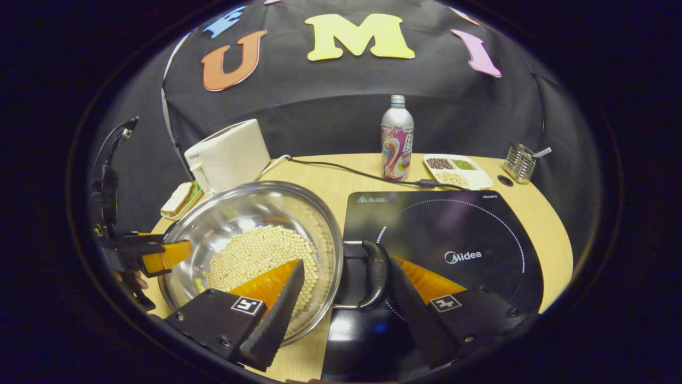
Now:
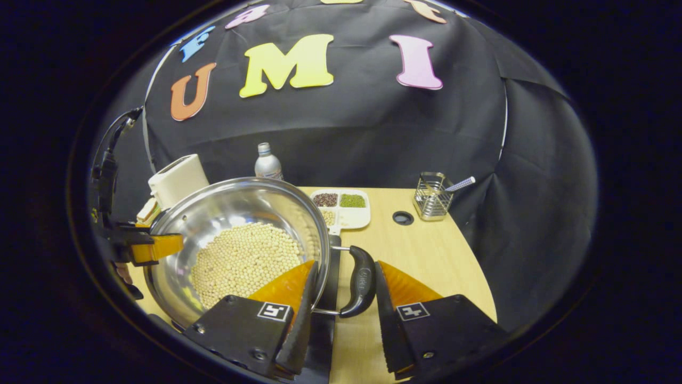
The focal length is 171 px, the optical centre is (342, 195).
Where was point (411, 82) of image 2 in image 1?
[479, 68]
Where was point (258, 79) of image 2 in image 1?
[331, 44]
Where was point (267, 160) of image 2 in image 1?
[402, 113]
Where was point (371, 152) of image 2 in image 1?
[454, 124]
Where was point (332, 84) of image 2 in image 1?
[414, 58]
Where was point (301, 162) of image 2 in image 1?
hidden
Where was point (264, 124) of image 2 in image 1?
[342, 88]
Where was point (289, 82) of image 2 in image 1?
[369, 50]
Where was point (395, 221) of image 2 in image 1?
[502, 183]
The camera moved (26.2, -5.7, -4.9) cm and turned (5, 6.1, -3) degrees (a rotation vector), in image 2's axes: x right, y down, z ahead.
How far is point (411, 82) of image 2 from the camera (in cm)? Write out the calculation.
Match in image 1: (479, 68)
Lens distortion: too large to triangulate
Depth ~ 40.4 cm
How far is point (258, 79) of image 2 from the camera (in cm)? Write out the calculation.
Match in image 1: (331, 44)
Lens distortion: too large to triangulate
Depth ~ 42.5 cm
